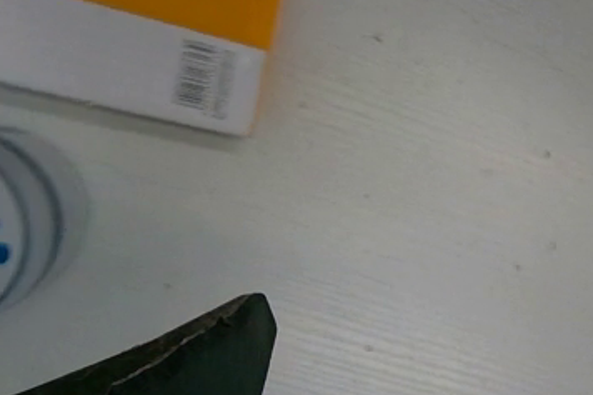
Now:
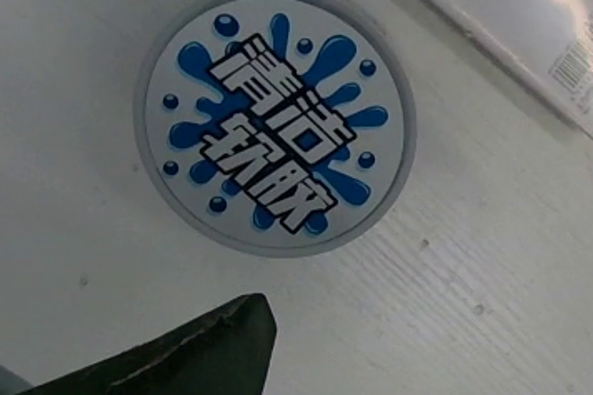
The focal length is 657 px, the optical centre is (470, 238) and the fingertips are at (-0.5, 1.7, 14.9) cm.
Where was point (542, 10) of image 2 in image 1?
[137, 58]
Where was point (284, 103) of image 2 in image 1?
out of view
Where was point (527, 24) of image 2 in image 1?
[130, 74]
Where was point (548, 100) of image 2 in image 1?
[185, 123]
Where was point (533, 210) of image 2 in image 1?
[243, 216]
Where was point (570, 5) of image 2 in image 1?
[160, 45]
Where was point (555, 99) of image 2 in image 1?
[189, 119]
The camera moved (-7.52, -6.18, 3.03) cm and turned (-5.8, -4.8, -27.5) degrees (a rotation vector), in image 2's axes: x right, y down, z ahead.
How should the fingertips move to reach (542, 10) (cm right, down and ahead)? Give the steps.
Match in image 1: (137, 58)
Lens distortion: small
With the camera's turn undone = (137, 58) rotated by (5.8, 4.8, 27.5) degrees = (325, -131)
Disparity in x = 325 - 542 = -217 px
Pixels from centre = 325 - 470 = -145 px
Depth = (focal length · move right - pixels from centre · move ahead) / disparity = (657 · (-7.52) - (-145) · 3.03) / (-217) = (-4940.64 - (-439.35)) / (-217) = -4501.29 / (-217) = 20.7 cm
Right of the camera = (x - centre x) · depth / focal length = (542 - 470) · 20.7 / 657 = 2.3 cm
Down from the camera = (y - centre y) · depth / focal length = (10 - 238) · 20.7 / 657 = -7.2 cm
From the fingertips = (right, down, depth) - fingertips = (2.3, -7.2, 20.7) - (-0.5, 1.7, 14.9) = (2.8, -8.9, 5.8) cm
Between the fingers? no
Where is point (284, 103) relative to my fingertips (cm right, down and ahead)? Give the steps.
Match in image 1: out of view, so can't triangulate
Depth by eye ≈ 17.7 cm
Right of the camera = (x - centre x) · depth / focal length = (284 - 470) · 17.7 / 657 = -5.0 cm
Down from the camera = (y - centre y) · depth / focal length = (103 - 238) · 17.7 / 657 = -3.6 cm
From the fingertips = (right, down, depth) - fingertips = (-5.0, -3.6, 17.7) - (-0.5, 1.7, 14.9) = (-4.5, -5.3, 2.8) cm
Between the fingers? no
